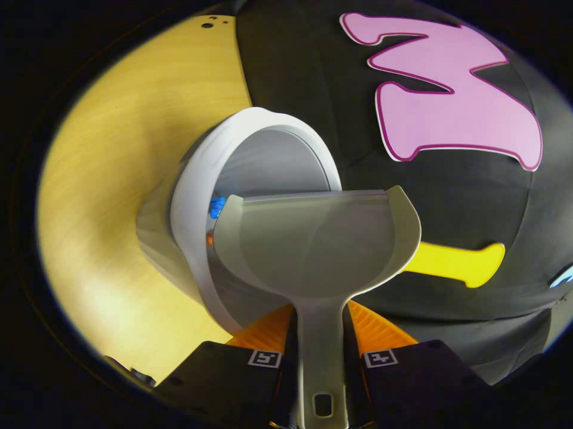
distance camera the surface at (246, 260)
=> 17.3 cm
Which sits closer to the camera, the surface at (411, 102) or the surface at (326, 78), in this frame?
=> The surface at (411, 102)
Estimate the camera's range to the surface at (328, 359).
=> 7.3 cm
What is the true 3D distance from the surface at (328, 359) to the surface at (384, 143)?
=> 35.1 cm
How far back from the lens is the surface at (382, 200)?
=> 17.9 cm
